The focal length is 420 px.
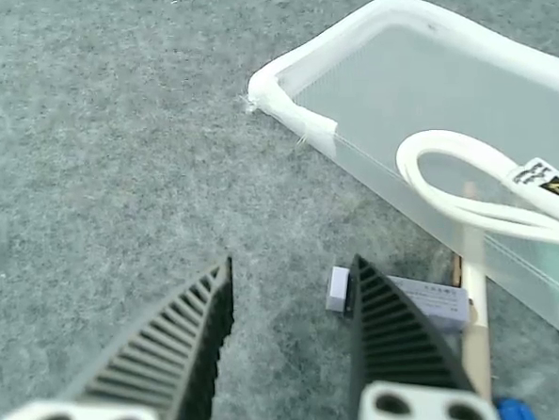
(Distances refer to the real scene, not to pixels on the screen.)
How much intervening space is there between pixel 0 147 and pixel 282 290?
174 millimetres

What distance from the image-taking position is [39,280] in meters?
0.20

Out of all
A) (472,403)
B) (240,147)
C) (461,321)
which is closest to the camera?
(472,403)

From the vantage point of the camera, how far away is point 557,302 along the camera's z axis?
0.18 metres

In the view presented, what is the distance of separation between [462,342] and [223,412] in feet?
0.33

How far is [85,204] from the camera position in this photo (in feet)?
0.69

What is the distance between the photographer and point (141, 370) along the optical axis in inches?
3.32

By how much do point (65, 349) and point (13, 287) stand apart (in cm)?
4.1

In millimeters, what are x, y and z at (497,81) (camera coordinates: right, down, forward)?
(120, -71, 236)

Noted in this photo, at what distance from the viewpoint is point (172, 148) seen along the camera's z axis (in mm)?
224

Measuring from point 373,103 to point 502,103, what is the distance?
0.07 meters

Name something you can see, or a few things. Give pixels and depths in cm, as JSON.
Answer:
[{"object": "small grey eraser", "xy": [428, 300], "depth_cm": 17.0}]

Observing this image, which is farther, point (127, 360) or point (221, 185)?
point (221, 185)

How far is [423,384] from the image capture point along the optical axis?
0.08 meters

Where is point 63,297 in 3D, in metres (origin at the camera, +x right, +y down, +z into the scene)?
(-0.097, 0.039, 0.191)

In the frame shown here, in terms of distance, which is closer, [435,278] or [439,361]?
[439,361]

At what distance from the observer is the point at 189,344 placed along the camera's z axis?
9.2cm

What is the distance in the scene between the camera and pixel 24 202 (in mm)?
214
